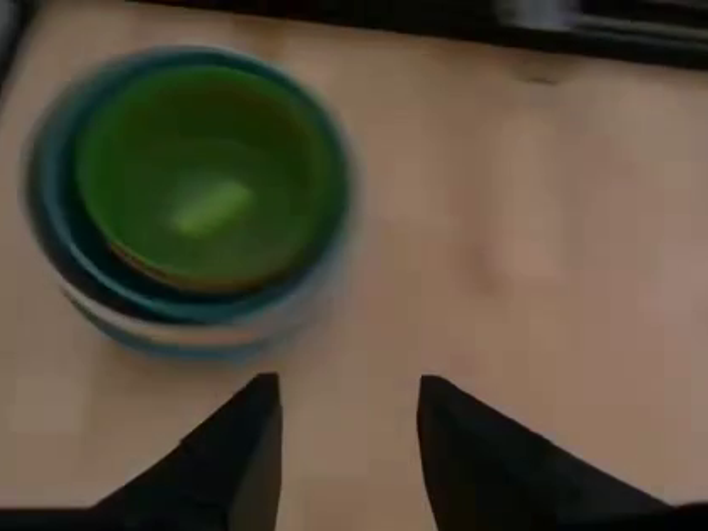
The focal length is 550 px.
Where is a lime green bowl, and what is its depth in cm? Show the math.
Position in the image: (209, 171)
Endpoints: (96, 227), (322, 123)
Size in the image = sqrt((322 - 96)**2 + (227 - 123)**2) = 249 px
True size ~ 12.4 cm
Depth = focal length * true size / size in the image = 550 * 12.4 / 249 = 27.4 cm
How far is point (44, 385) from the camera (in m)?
0.326
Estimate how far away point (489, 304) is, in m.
0.360
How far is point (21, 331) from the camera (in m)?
0.340
